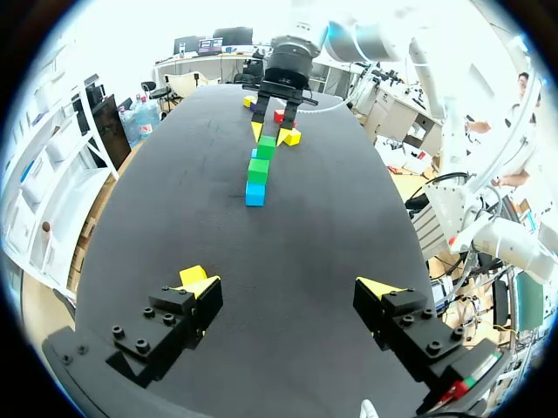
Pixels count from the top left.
Work out how far the point at <350, 143> is from the camera's viewpoint. [mm] The camera's distance to the point at <350, 143> comes out to 489 millimetres.
For this image, determine the depth of the point at <173, 201>. [mm] Relative to the camera, the point at <173, 201> sits at a depth of 286 millimetres.
How much depth separates the point at <257, 124> from the point at <416, 189> in mm? The front-to-back separation from the point at <257, 124> back to the point at <416, 189> is 1428 millimetres.
Estimate the real-world distance between the point at <257, 124> and the point at <350, 143>. [mm] The point at <350, 143> lies at a distance from the point at <257, 124> of about 312 millimetres.
Give the depth of the point at <162, 111> relative to the camera. [mm] The point at <162, 111> lies at roughly 1706 millimetres from the camera.
